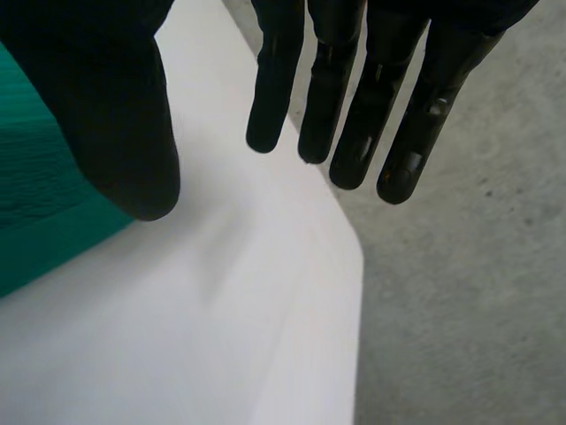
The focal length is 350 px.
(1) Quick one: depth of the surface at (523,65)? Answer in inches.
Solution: 17.5in
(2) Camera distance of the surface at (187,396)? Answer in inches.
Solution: 6.6in
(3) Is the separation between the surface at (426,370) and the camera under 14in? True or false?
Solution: False
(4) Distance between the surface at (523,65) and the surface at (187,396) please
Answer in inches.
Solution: 20.8in
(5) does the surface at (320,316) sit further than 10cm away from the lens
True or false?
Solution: True
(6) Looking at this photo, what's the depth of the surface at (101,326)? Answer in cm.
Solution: 14.3cm
